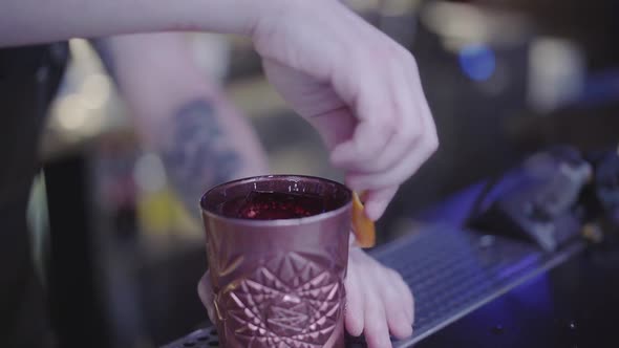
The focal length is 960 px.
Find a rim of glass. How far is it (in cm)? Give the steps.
Position in the image: (277, 220)
Edge pixels: (199, 204), (351, 200)
Size in the image = √((351 - 199)² + (204 - 200)²) = 152 px
True size ≈ 8.2 cm
Depth = focal length · true size / size in the image = 960 · 8.2 / 152 = 51.8 cm
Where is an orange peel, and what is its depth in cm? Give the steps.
Position in the image: (362, 224)
Edge pixels: (354, 192), (368, 246)
Size in the image = √((368 - 354)² + (246 - 192)²) = 56 px
True size ≈ 3.7 cm
Depth = focal length · true size / size in the image = 960 · 3.7 / 56 = 63.4 cm
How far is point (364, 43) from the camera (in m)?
0.592
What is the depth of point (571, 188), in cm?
79.4
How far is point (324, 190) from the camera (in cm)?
56.2
